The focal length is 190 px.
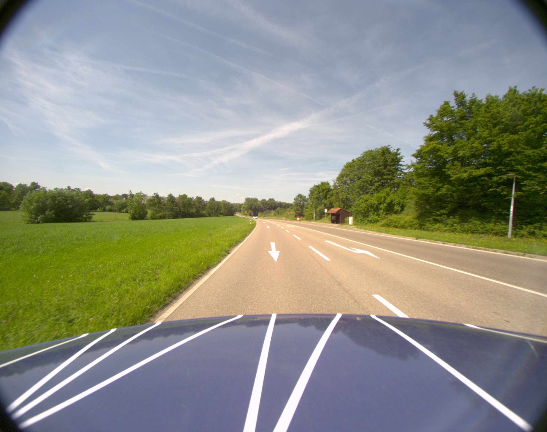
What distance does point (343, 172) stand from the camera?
4232 centimetres

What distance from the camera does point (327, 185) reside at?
5084 cm

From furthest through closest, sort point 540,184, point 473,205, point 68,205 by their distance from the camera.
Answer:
point 68,205 → point 473,205 → point 540,184

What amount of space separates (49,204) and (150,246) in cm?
7590

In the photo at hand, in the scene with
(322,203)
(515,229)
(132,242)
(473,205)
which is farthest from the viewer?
(322,203)

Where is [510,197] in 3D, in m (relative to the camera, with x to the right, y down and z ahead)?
(15.65, -1.39, 12.76)

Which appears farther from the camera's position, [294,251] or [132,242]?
[132,242]

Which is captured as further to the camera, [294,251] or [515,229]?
[515,229]

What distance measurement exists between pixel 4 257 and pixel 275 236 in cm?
1337

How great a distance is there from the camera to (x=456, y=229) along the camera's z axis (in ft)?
54.2

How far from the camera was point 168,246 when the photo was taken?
9817 millimetres

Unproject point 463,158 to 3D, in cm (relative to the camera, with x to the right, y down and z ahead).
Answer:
(1590, -498, 1620)

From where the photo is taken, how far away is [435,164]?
19246mm

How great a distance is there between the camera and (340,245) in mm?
10528

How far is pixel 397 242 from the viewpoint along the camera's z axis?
1153 centimetres

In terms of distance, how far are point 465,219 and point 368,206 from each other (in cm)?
1241

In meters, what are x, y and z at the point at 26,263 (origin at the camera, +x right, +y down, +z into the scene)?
(-7.59, 1.40, 5.89)

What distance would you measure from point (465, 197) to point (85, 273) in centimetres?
2636

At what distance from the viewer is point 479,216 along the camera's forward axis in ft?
50.9

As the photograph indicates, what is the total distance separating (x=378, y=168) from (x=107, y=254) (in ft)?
112

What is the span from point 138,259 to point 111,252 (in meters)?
1.83

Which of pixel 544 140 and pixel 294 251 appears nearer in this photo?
pixel 294 251

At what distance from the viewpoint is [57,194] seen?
192 feet
